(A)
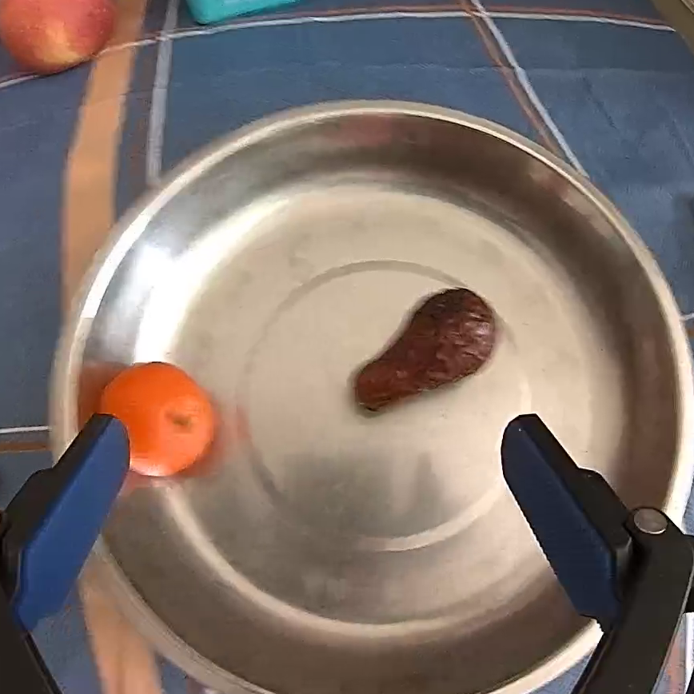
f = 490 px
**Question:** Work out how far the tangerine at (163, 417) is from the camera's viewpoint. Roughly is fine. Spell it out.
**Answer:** fourteen centimetres

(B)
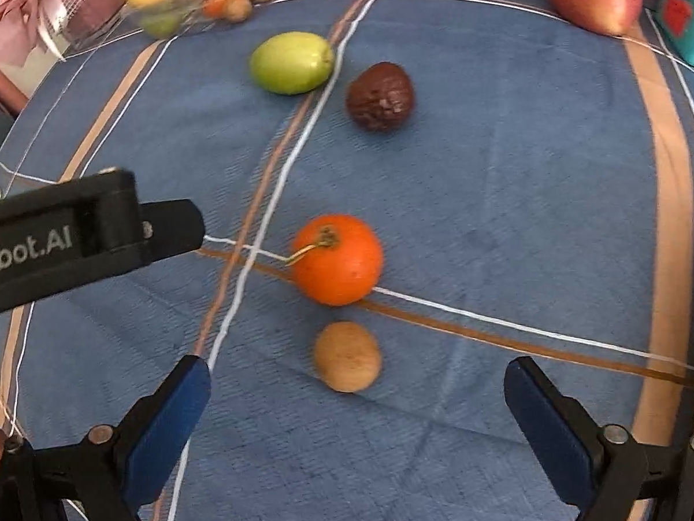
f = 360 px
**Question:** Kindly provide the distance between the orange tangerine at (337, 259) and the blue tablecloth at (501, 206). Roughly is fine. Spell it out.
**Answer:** eight centimetres

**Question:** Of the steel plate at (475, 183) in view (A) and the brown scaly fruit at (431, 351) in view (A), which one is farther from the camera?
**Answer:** the steel plate

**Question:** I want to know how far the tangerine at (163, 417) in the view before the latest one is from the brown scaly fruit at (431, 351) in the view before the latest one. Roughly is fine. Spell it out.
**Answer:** nine centimetres

